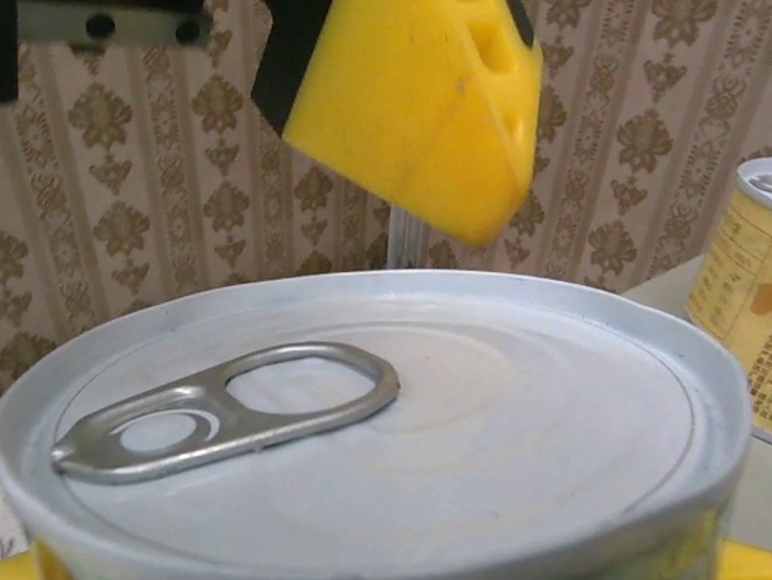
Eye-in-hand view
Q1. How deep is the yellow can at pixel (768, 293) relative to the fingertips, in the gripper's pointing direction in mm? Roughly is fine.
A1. 71

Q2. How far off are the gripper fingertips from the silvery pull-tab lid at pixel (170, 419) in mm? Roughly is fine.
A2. 40

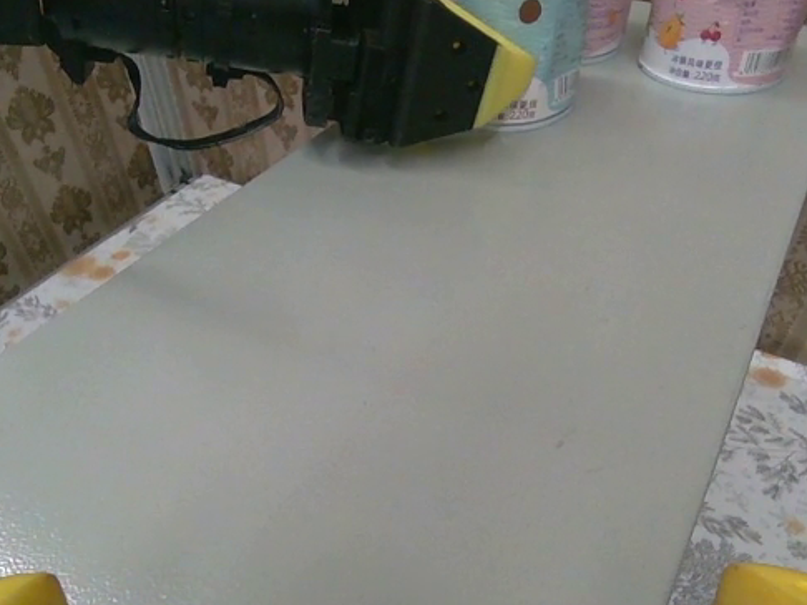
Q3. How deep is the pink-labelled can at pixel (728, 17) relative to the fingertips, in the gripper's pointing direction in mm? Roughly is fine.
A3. 270

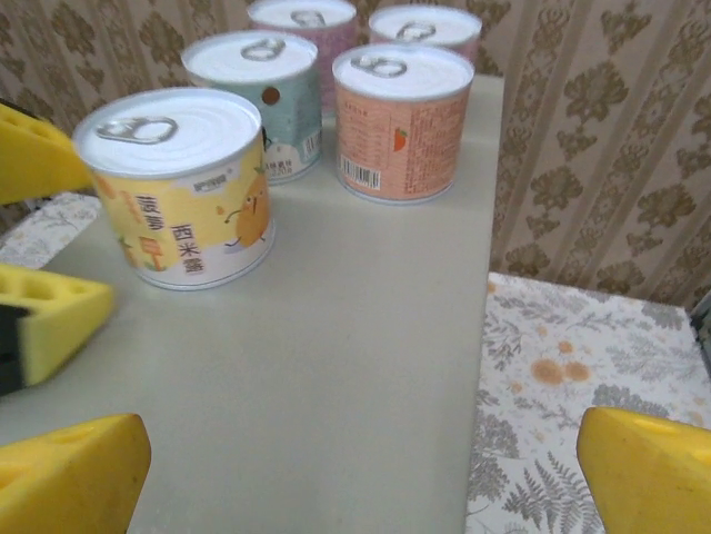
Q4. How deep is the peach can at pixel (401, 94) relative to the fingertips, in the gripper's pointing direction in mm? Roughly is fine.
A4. 154

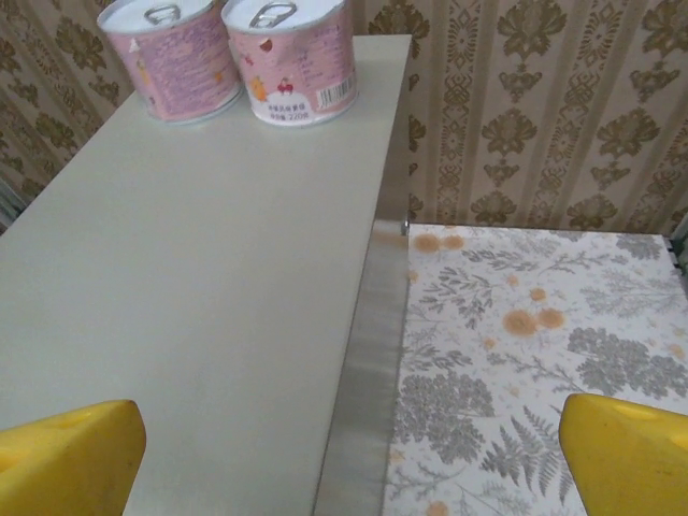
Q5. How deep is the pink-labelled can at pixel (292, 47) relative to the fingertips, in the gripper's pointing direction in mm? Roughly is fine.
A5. 189

